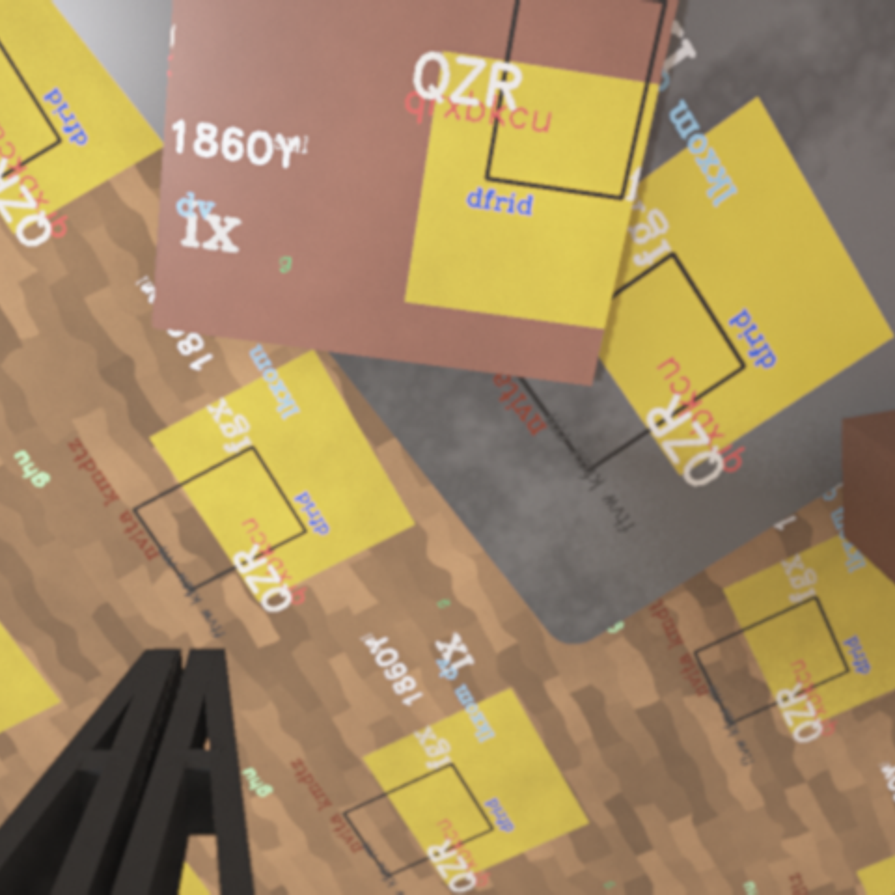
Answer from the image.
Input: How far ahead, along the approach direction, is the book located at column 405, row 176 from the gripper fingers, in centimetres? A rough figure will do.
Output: Approx. 20 centimetres.
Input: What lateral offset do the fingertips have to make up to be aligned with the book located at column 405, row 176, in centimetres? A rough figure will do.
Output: About 4 centimetres to the right.
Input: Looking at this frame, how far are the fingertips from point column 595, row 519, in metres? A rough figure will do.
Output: 0.25 metres away.
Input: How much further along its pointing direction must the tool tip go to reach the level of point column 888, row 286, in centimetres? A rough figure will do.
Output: About 21 centimetres along the axis.
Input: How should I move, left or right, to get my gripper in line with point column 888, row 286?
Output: Right, I think.
